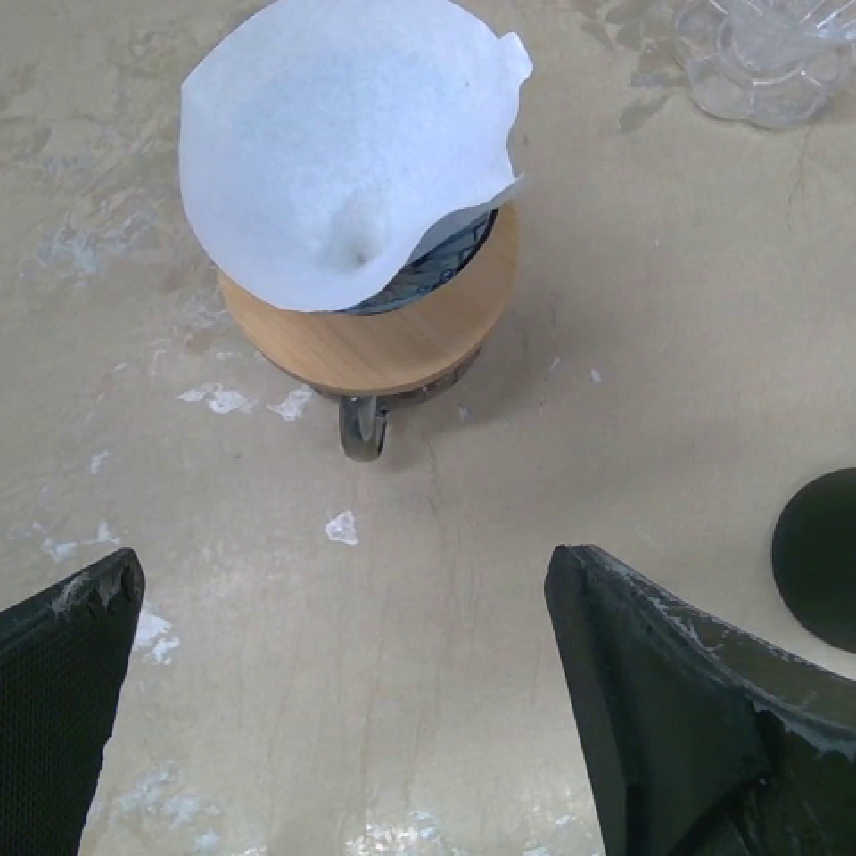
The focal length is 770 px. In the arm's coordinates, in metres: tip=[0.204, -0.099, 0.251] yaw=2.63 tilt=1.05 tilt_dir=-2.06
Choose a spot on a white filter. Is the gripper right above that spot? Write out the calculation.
White filter: pixel (348, 107)
Going straight down, the gripper lands at: (404, 590)
Gap right in the picture ≈ -0.013 m
Gap up in the picture ≈ 0.159 m
Picture right, in the arm's axes = (cos(yaw), sin(yaw)) = (cos(2.63), sin(2.63)) = (-0.872, 0.490)
Picture up, in the arm's axes = (-sin(yaw), cos(yaw)) = (-0.490, -0.872)
Move = gap right × picture right + gap up × picture up = -0.013 × (-0.872, 0.490) + 0.159 × (-0.490, -0.872) = (-0.067, -0.145) m
Target = tip + move = (0.204, -0.099) + (-0.067, -0.145) = (0.137, -0.244) m
Length of the move = √((-0.067)² + (-0.145)²) = 0.160 m
Lined up (within 0.02 m)? 0.160 ≥ 0.02, so no
